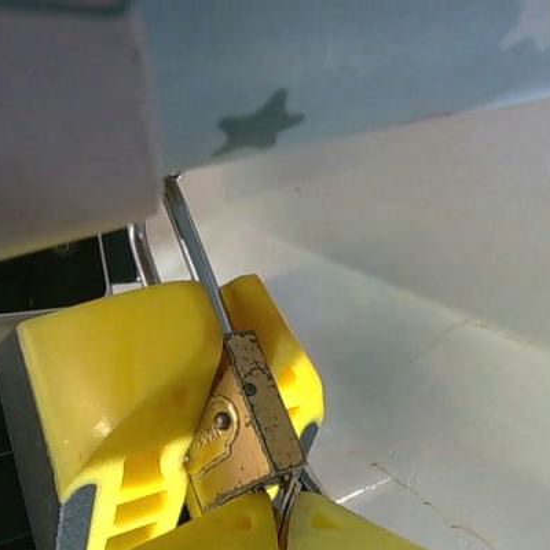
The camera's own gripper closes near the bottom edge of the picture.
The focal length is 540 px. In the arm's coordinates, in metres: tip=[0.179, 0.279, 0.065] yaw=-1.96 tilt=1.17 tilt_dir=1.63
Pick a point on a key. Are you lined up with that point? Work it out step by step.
Key: pixel (292, 490)
Going straight down, the gripper lands at: (532, 408)
Offset right in the picture: about -0.002 m
Offset up in the picture: about 0.009 m (as if seen from straight overhead; perspective puts the point's pixel below the landing spot)
Picture right, in the arm's axes = (cos(yaw), sin(yaw)) = (cos(-1.96), sin(-1.96)) = (-0.379, -0.925)
Picture up, in the arm's axes = (-sin(yaw), cos(yaw)) = (0.925, -0.379)
Move = offset right * picture right + offset up * picture up = -0.002 * (-0.379, -0.925) + 0.009 * (0.925, -0.379) = (0.009, -0.002) m
New position = tip + move = (0.179, 0.279) + (0.009, -0.002) = (0.188, 0.277) m
Length of the move = sqrt(0.009^2 + (-0.002)^2) = 0.009 m
Lined up (within 0.02 m)? 0.009 < 0.02, so yes
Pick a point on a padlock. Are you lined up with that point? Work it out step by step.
Padlock: pixel (250, 420)
Going straight down, the gripper lands at: (532, 408)
Offset right in the picture: about -0.012 m
Offset up in the picture: about 0.018 m (as if seen from straight overhead; perspective puts the point's pixel below the landing spot)
Picture right, in the arm's axes = (cos(yaw), sin(yaw)) = (cos(-1.96), sin(-1.96)) = (-0.379, -0.925)
Picture up, in the arm's axes = (-sin(yaw), cos(yaw)) = (0.925, -0.379)
Move = offset right * picture right + offset up * picture up = -0.012 * (-0.379, -0.925) + 0.018 * (0.925, -0.379) = (0.021, 0.004) m
New position = tip + move = (0.179, 0.279) + (0.021, 0.004) = (0.200, 0.283) m
Length of the move = sqrt(0.021^2 + 0.004^2) = 0.021 m
Lined up (within 0.02 m)? 0.021 >= 0.02, so no
